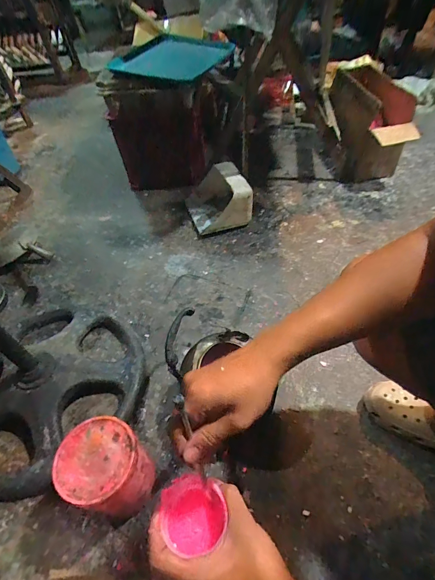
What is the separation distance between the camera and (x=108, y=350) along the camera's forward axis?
88.2 centimetres

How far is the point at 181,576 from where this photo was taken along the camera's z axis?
302 millimetres

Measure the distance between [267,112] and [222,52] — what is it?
464 millimetres

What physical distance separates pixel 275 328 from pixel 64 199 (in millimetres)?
1295

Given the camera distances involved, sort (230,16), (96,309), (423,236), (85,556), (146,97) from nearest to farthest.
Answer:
(423,236) → (85,556) → (230,16) → (96,309) → (146,97)

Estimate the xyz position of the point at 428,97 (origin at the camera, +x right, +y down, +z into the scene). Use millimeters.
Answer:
(903, -824, 1349)

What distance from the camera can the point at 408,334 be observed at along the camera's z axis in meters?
0.397

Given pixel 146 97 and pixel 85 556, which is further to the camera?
pixel 146 97

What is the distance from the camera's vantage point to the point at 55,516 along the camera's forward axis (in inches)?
25.11

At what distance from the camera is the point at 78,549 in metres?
0.600

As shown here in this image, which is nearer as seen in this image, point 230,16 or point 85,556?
point 85,556

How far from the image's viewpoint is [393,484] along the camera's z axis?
61.9 centimetres

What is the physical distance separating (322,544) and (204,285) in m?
0.684

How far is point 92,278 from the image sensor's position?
3.468ft

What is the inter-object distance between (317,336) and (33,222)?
132.2 centimetres

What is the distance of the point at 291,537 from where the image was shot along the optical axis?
58.2cm

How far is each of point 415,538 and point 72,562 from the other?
0.625 m

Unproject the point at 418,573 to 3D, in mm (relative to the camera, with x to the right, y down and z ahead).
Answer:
(338, 477, 530)

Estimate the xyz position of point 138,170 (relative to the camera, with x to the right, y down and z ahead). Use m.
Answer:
(-0.341, -0.516, 1.361)

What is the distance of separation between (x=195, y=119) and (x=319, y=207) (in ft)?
1.984

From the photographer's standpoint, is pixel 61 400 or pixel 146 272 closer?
pixel 61 400

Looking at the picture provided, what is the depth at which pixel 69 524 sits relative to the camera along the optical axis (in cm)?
63.0

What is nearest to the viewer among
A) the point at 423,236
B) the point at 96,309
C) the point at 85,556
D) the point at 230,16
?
the point at 423,236
